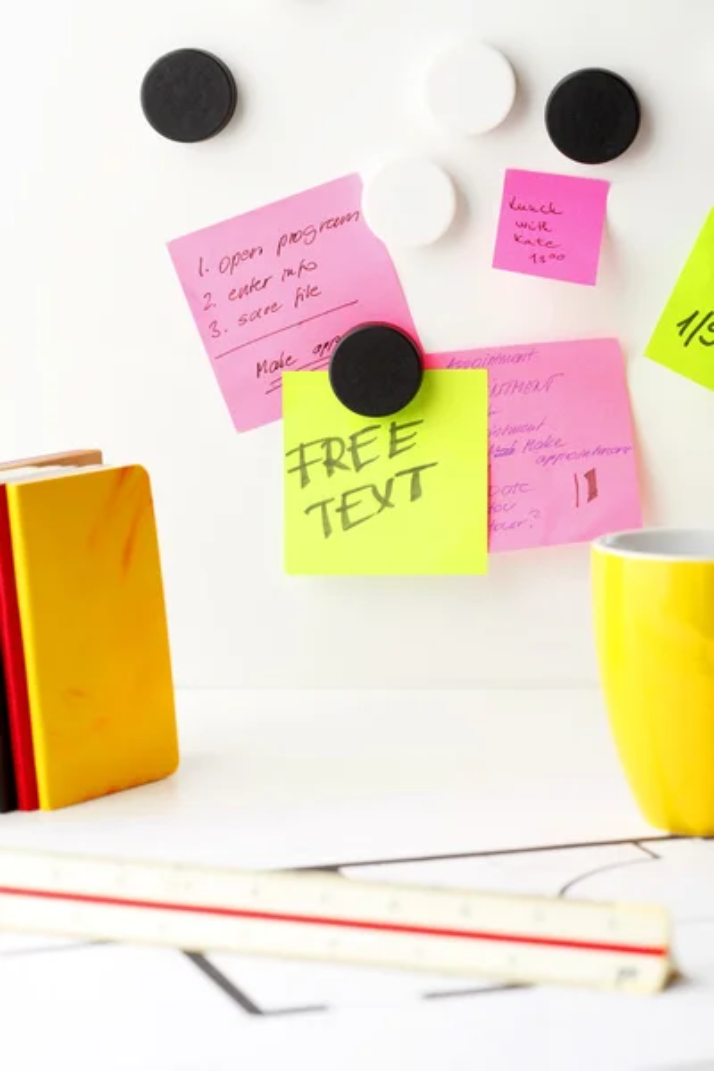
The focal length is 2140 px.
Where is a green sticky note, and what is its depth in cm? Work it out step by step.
Location: (386, 479)
Edges: (286, 489), (486, 470)
Apparent size = √((486 - 286)² + (489 - 470)²) = 201 px
Actual size ≈ 7.6 cm
Depth = focal length · actual size / apparent size = 2140 · 7.6 / 201 = 80.9 cm
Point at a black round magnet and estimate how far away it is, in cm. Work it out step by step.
Location: (188, 95)
Edges: (141, 95), (236, 95)
Apparent size = 236 - 141 = 95 px
Actual size ≈ 3.5 cm
Depth = focal length · actual size / apparent size = 2140 · 3.5 / 95 = 78.8 cm
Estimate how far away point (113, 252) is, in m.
0.813
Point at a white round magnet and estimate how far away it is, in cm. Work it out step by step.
Location: (472, 88)
Edges: (452, 129), (489, 45)
Apparent size = √((489 - 452)² + (129 - 45)²) = 92 px
Actual size ≈ 3.3 cm
Depth = focal length · actual size / apparent size = 2140 · 3.3 / 92 = 76.8 cm
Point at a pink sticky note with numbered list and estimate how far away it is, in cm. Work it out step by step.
Location: (284, 291)
Edges: (211, 365), (361, 216)
Apparent size = √((361 - 211)² + (365 - 216)²) = 211 px
Actual size ≈ 7.9 cm
Depth = focal length · actual size / apparent size = 2140 · 7.9 / 211 = 80.1 cm
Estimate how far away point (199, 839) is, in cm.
67.0
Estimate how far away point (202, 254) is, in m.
0.804
